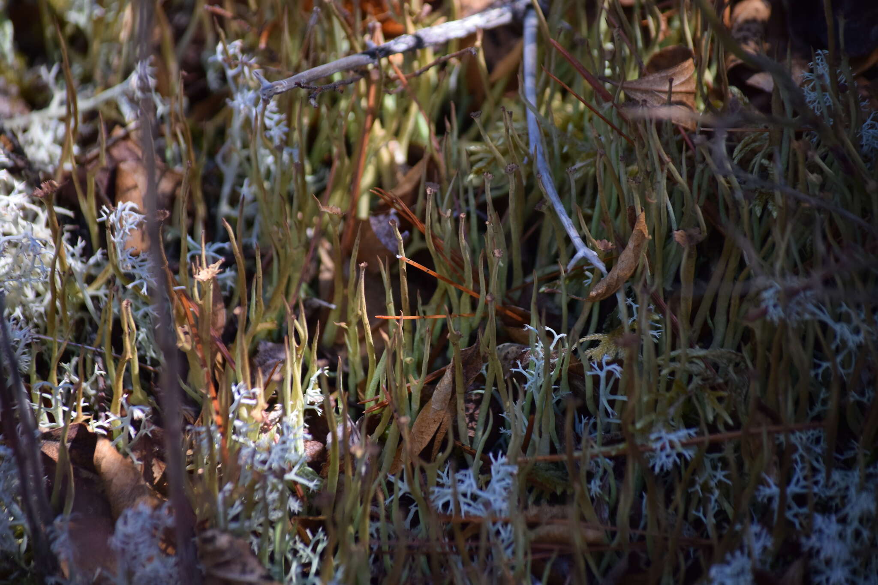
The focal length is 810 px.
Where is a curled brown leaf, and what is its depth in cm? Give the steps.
Position in the image: (623, 262)
Edge pixels: (599, 300), (645, 214)
Apparent size = √((645 − 599)² + (300 − 214)²) = 98 px
Physical size ≈ 2.2 cm
Distance from the camera = focal length × physical size ÷ apparent size = 810 × 2.2 ÷ 98 = 18.2 cm
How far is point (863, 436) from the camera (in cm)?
15.7
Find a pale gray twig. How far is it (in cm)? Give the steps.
Position in the image: (542, 155)
Edge pixels: (528, 10), (576, 260)
Apparent size = √((576 − 528)² + (260 − 10)²) = 255 px
Physical size ≈ 6.6 cm
Distance from the camera = focal length × physical size ÷ apparent size = 810 × 6.6 ÷ 255 = 21.0 cm
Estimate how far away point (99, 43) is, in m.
0.26
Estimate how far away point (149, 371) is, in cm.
20.8
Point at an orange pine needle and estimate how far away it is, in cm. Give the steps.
Position in the image: (422, 316)
Edge pixels: (375, 317), (475, 315)
Apparent size = √((475 − 375)² + (317 − 315)²) = 100 px
Physical size ≈ 2.4 cm
Distance from the camera = focal length × physical size ÷ apparent size = 810 × 2.4 ÷ 100 = 19.4 cm
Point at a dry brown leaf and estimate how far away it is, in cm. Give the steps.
Position in the image: (439, 404)
Edge pixels: (393, 473), (478, 343)
Apparent size = √((478 − 393)² + (473 − 343)²) = 155 px
Physical size ≈ 3.5 cm
Distance from the camera = focal length × physical size ÷ apparent size = 810 × 3.5 ÷ 155 = 18.3 cm
